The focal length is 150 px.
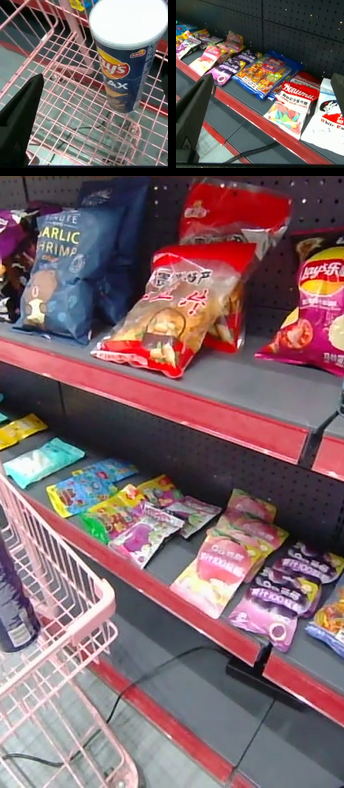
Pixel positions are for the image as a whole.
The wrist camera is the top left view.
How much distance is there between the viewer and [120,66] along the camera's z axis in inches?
5.74

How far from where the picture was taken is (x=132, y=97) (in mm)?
215

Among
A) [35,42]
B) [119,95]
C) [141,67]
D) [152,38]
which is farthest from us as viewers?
[35,42]

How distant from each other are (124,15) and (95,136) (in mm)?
832

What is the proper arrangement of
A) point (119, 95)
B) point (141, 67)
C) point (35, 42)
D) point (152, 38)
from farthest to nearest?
point (35, 42)
point (119, 95)
point (141, 67)
point (152, 38)

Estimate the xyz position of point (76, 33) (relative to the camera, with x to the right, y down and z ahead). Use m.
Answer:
(-0.020, -0.136, 0.411)

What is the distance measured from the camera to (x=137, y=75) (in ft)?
0.53

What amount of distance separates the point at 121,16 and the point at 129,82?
76 millimetres

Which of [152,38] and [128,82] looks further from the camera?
[128,82]

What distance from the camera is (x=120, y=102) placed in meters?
0.23

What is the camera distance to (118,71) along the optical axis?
0.15 m

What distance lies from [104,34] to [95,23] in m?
0.01

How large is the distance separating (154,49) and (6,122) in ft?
0.42

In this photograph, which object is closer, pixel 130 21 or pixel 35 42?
pixel 130 21

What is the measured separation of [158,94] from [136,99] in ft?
2.14

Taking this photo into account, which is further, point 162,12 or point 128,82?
point 128,82

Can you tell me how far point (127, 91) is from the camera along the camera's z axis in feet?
0.64

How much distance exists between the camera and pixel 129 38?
0.12m

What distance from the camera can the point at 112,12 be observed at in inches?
5.10

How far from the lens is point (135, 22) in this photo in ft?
0.40

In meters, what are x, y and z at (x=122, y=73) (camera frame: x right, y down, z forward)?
(0.040, -0.011, 0.157)

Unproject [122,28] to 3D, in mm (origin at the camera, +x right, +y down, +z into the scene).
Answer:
(32, -46, 123)

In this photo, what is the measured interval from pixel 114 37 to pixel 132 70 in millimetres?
45
